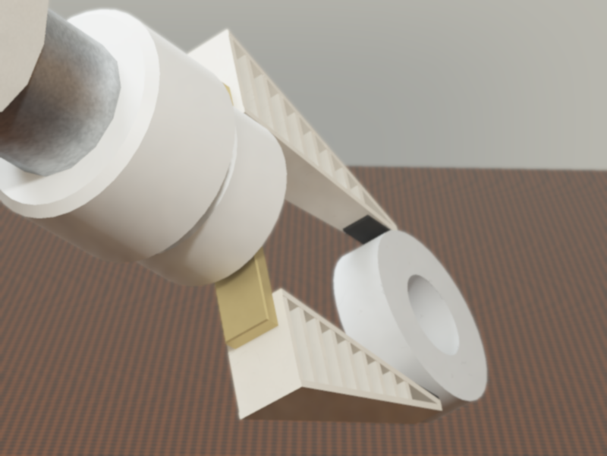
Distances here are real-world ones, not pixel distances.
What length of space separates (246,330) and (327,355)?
0.035 metres

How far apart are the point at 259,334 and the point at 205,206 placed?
5.1 cm

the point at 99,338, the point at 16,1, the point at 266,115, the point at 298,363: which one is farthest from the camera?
the point at 99,338

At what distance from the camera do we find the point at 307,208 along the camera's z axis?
77.2 cm

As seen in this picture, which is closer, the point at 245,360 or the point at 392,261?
the point at 245,360

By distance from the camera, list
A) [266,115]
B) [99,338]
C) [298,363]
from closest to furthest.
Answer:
[298,363] < [266,115] < [99,338]

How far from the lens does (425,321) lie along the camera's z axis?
2.612 feet

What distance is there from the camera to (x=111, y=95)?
0.629 meters

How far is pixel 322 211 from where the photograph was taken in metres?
0.775

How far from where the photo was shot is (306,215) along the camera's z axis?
4220 mm

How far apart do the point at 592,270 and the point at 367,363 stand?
3.189m

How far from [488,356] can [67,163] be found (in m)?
2.789

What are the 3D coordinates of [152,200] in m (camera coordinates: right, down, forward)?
(-0.044, -0.008, 0.636)

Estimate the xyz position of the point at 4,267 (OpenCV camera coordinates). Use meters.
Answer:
(-0.526, 0.069, 3.836)

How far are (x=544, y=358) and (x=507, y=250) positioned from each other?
0.632 metres

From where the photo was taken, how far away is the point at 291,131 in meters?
0.757

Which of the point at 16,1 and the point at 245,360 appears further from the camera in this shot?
the point at 245,360

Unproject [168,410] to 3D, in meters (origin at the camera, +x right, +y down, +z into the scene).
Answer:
(-0.194, 0.262, 3.122)

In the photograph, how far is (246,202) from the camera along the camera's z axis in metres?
0.666

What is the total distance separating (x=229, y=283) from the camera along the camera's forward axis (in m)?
0.685

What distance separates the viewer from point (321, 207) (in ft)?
2.534

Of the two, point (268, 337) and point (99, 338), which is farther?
point (99, 338)

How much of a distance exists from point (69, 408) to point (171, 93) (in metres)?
2.529
